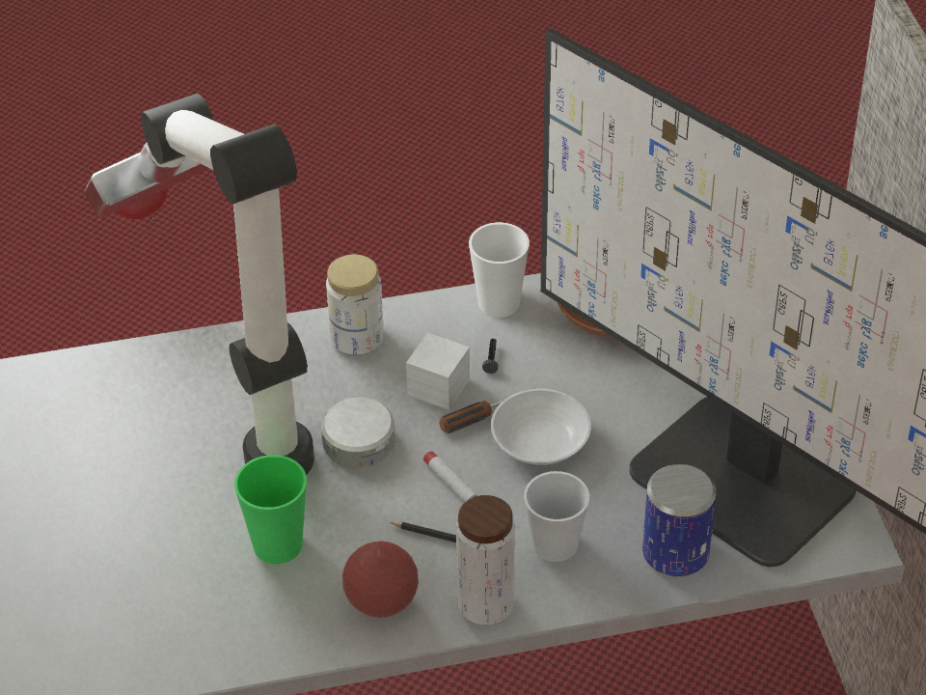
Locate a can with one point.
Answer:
(358, 431)

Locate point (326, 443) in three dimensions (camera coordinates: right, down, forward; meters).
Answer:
(-0.157, 0.110, 2.429)

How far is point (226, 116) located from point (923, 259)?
7.166ft

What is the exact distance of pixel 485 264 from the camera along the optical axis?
2.533 metres

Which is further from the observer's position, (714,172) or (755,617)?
(755,617)

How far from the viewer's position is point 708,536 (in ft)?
7.510

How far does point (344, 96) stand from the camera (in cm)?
400.7

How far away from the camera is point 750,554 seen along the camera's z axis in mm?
2327

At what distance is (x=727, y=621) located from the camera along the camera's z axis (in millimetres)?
3129

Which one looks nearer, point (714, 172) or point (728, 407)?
point (714, 172)

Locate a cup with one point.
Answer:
(556,514)

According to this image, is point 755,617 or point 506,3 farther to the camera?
point 506,3

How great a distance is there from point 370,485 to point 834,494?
1.724 ft

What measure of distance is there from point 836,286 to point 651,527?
1.150 feet

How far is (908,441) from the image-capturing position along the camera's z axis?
2161mm

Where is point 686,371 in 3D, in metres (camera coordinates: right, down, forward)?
(0.250, 0.026, 2.367)

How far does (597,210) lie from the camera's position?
7.620 feet

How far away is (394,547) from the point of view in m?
2.261

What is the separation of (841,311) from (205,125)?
68.8 centimetres
